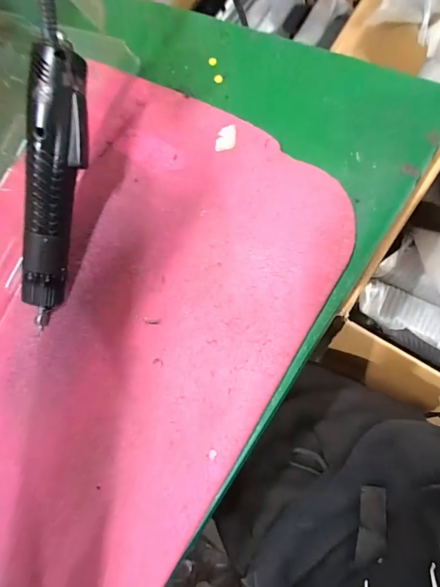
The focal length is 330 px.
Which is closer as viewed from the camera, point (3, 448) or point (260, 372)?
point (260, 372)

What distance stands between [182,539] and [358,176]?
299 millimetres

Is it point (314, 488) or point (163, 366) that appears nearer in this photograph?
point (163, 366)

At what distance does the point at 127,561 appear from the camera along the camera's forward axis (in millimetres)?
245

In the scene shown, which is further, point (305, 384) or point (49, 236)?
point (305, 384)

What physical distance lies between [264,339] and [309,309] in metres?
0.04

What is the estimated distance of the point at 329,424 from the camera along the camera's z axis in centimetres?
41.5

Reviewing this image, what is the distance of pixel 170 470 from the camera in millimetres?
247

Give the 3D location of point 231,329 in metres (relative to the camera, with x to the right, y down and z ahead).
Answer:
(0.009, 0.027, 0.253)

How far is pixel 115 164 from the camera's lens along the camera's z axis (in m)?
0.30

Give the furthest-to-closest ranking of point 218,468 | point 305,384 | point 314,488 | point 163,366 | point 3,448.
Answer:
1. point 305,384
2. point 314,488
3. point 3,448
4. point 163,366
5. point 218,468

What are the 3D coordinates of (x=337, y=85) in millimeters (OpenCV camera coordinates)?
(95, -169, 267)

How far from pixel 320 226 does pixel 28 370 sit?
278mm

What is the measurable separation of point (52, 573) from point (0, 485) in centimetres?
8.4

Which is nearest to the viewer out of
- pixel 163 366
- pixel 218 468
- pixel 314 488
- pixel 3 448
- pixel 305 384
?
pixel 218 468

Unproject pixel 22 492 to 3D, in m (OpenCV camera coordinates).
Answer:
(-0.168, 0.169, 0.280)

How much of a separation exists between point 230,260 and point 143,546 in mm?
224

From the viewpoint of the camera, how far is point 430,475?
34.1cm

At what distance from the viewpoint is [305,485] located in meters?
0.39

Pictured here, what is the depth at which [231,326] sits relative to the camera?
0.829ft

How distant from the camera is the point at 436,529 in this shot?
0.892ft

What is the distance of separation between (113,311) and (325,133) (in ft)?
0.75

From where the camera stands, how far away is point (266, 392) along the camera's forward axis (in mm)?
238
